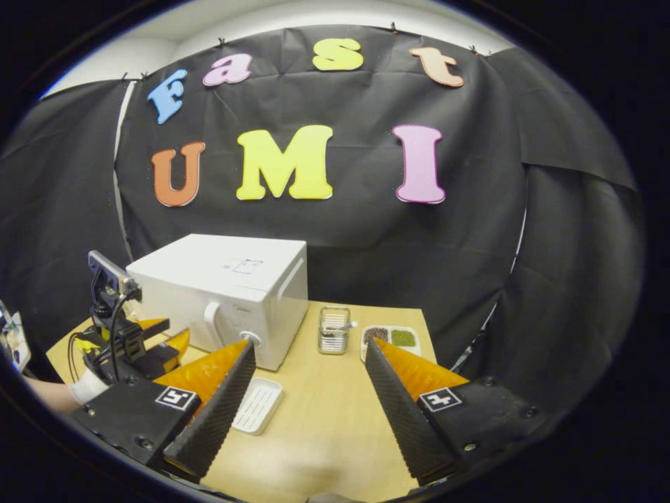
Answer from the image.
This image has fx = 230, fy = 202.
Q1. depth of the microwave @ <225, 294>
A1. ~341 millimetres.

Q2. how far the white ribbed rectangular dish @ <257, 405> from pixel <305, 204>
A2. ~678 millimetres.

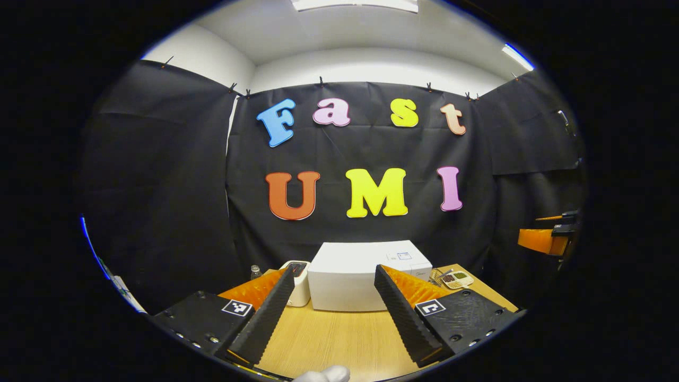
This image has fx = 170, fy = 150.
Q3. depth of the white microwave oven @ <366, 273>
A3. ~428 millimetres.

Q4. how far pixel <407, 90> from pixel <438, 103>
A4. ~242 millimetres.

